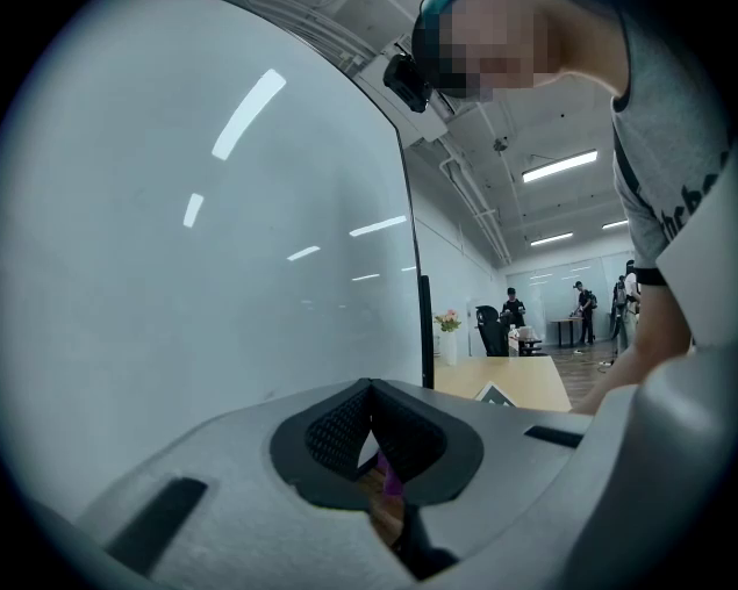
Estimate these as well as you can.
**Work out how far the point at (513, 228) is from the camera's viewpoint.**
About 362 cm.

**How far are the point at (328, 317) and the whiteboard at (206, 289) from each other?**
Approximately 12 cm.

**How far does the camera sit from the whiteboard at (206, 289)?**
Approximately 11 cm.

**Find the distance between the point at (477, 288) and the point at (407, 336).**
About 326 cm apart.

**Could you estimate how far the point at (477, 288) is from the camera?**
It's 295 cm away.

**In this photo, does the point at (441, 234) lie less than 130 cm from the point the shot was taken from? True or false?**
False

